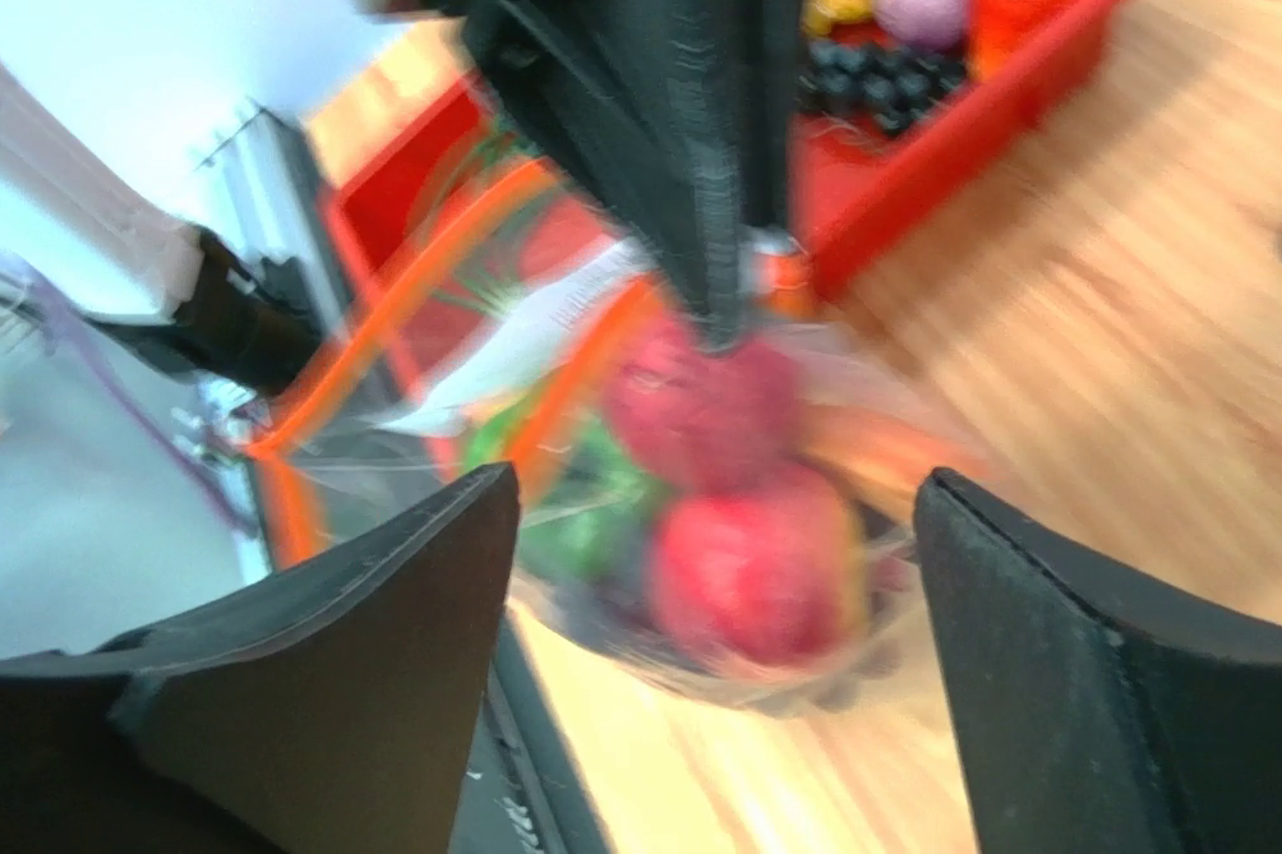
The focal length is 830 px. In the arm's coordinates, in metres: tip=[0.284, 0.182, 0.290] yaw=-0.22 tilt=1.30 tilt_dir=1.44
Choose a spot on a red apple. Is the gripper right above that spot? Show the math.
Red apple: pixel (760, 549)
Where the gripper would land: (823, 577)
Error right in the image ≈ -0.014 m
Error up in the image ≈ 0.006 m
Image right, in the arm's axes = (cos(yaw), sin(yaw)) = (cos(-0.22), sin(-0.22)) = (0.976, -0.218)
Image up, in the arm's axes = (-sin(yaw), cos(yaw)) = (0.218, 0.976)
Move = error right × image right + error up × image up = -0.014 × (0.976, -0.218) + 0.006 × (0.218, 0.976) = (-0.012, 0.009) m
Target = tip + move = (0.284, 0.182) + (-0.012, 0.009) = (0.272, 0.191) m
Distance to move = √((-0.012)² + 0.009²) = 0.015 m
Lined up (within 0.02 m)? 0.015 < 0.02, so yes
